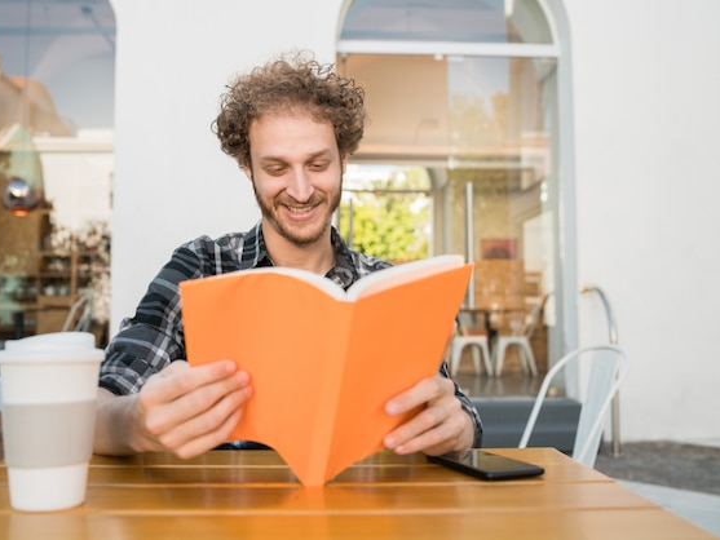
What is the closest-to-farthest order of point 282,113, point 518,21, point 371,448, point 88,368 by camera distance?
point 88,368 → point 371,448 → point 282,113 → point 518,21

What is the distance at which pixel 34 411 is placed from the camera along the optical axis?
0.65m

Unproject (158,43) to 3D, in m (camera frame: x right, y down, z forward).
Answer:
(-1.11, -1.25, 3.65)

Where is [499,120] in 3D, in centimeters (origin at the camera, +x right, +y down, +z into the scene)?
(134, -143, 640)

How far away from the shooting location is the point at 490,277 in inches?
253

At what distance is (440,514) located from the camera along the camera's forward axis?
0.71m

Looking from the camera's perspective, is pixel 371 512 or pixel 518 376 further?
pixel 518 376

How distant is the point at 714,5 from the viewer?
4.04 meters

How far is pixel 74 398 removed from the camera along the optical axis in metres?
0.67

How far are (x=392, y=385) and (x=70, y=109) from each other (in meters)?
7.42

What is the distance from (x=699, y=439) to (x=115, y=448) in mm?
3904

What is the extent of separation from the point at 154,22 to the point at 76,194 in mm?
4107

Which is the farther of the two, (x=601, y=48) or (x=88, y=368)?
(x=601, y=48)

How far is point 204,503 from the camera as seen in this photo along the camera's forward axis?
74 centimetres

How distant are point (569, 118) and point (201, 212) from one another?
2285 mm

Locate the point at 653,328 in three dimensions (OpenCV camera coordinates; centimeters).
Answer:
(173, 35, 393)

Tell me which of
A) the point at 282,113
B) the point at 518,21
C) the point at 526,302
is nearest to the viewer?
the point at 282,113

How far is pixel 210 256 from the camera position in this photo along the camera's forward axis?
1511 mm

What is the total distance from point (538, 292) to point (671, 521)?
4790 mm

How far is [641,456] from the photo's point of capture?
3.59 meters

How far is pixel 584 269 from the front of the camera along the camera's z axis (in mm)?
3933

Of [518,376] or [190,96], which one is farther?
[518,376]

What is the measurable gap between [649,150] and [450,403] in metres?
3.59
